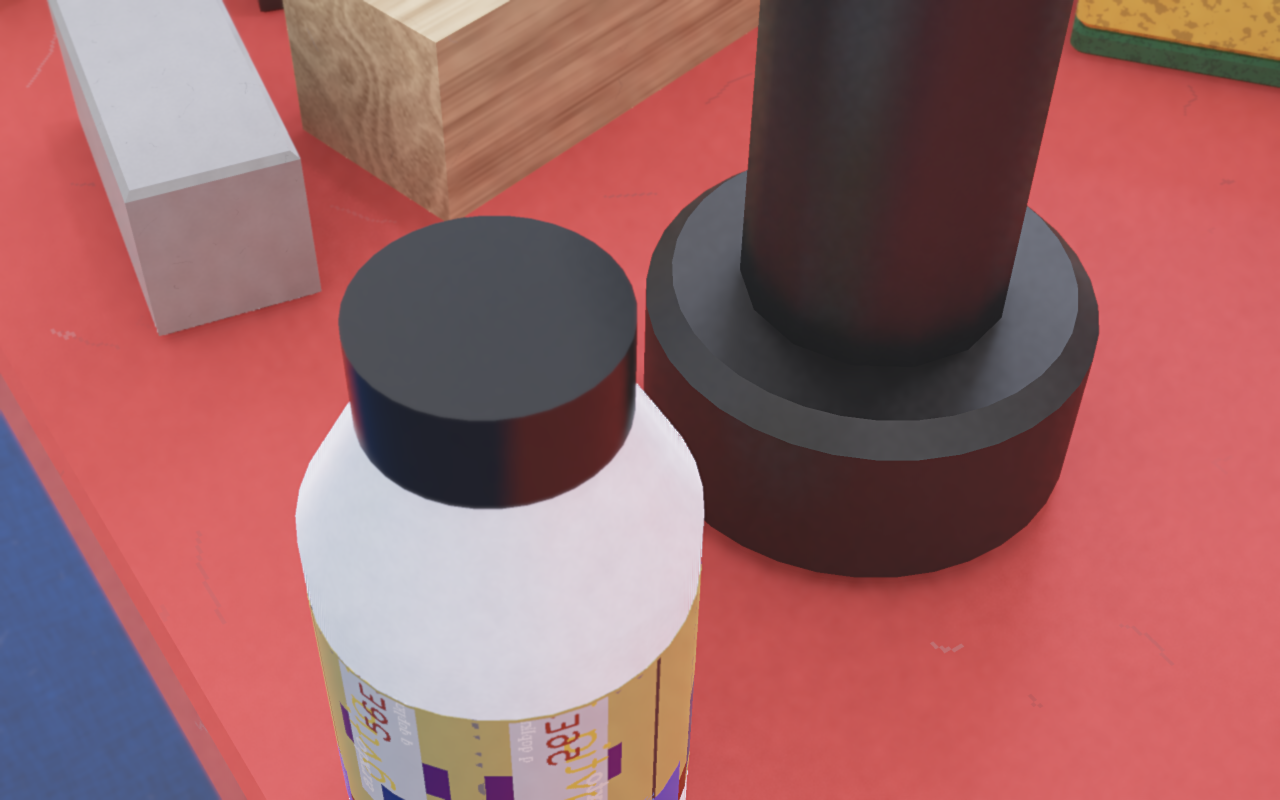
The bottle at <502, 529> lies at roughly 17.4 cm from the camera.
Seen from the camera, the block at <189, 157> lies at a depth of 28.9 cm.
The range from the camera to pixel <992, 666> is 26.0 cm.
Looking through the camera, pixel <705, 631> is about 26.4 cm away.
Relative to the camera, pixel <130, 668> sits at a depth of 109.7 cm.
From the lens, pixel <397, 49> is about 30.8 cm away.
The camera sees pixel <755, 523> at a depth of 26.5 cm.
